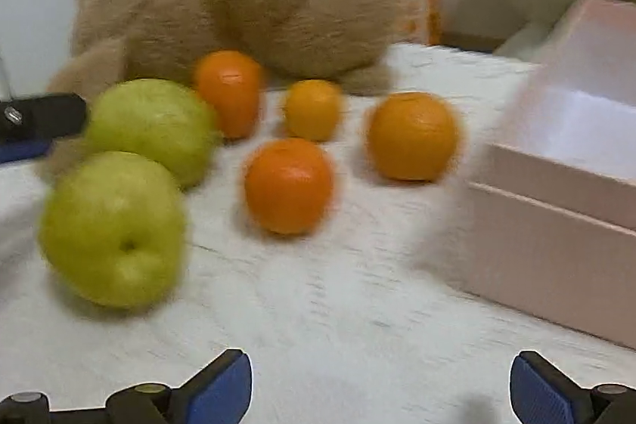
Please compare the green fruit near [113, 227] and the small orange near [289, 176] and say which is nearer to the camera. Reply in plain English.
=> That would be the green fruit.
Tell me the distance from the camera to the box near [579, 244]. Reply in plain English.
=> Maybe 178 mm.
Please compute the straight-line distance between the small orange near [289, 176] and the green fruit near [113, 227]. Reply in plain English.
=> About 76 mm apart.
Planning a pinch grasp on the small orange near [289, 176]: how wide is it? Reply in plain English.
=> I'd put it at 38 mm.
